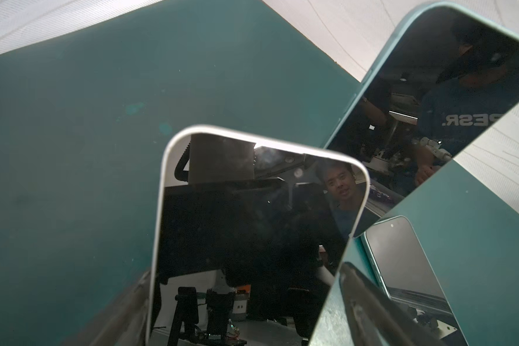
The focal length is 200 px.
The distance separating the teal-edged phone at <428, 86> from the fingertips is 118 mm.
